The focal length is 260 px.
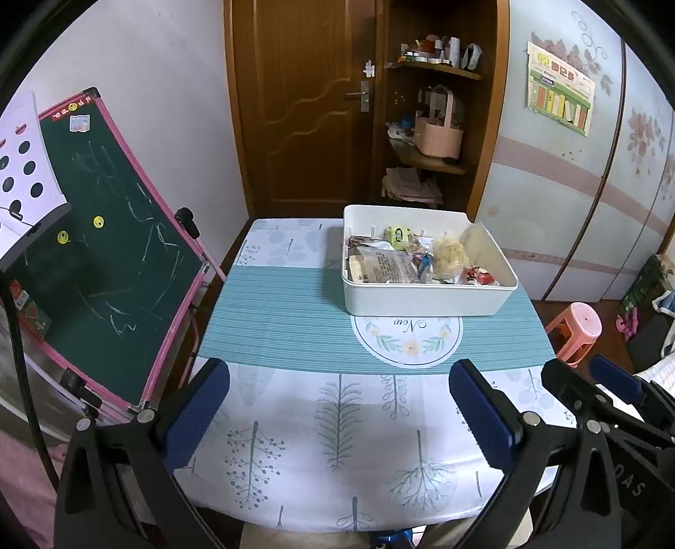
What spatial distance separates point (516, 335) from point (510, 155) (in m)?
0.78

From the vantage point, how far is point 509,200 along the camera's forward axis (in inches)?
36.12

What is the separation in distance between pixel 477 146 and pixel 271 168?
1223 millimetres

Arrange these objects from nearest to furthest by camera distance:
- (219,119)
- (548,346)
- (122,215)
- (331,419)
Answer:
1. (331,419)
2. (548,346)
3. (122,215)
4. (219,119)

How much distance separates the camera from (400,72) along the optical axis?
1.07 meters

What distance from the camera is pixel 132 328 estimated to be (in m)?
0.45

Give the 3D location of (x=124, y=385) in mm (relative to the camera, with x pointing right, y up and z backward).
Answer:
(-457, -231, -382)

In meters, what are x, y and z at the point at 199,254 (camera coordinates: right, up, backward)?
(-0.415, 0.065, -0.711)

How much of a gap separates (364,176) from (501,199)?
2.884 feet

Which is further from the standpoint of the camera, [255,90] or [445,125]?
[255,90]

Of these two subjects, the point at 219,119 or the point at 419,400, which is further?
the point at 219,119

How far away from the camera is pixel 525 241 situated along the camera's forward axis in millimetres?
1045

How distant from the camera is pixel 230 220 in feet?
4.94

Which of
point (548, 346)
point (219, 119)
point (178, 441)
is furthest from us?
point (219, 119)

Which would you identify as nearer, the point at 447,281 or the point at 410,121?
the point at 447,281

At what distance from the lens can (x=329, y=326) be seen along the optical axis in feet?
1.40

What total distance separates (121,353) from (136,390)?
0.294ft

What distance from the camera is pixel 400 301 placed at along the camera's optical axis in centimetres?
40.3

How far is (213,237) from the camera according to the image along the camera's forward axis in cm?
133.0

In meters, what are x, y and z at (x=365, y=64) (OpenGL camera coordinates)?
(0.152, 1.141, -1.076)

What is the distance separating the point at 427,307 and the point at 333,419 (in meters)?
0.23

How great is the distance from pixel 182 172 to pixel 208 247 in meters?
0.45

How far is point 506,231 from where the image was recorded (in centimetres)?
102.4
